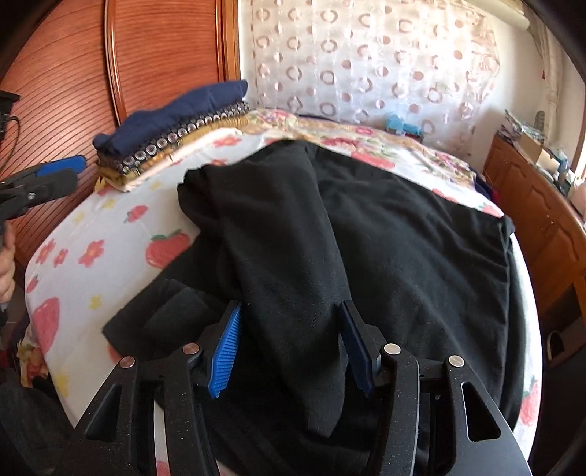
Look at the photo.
Question: Which one is farther, camera-wise: the point at (146, 82) or the point at (207, 109)?
(A) the point at (207, 109) (B) the point at (146, 82)
Answer: B

Question: In this image, which is closer: the point at (170, 333) or the point at (413, 207)?
(A) the point at (170, 333) (B) the point at (413, 207)
Answer: A

Question: From the camera's point of view, which is nearer: the point at (476, 154) or the point at (269, 229)?
(A) the point at (476, 154) (B) the point at (269, 229)
Answer: B

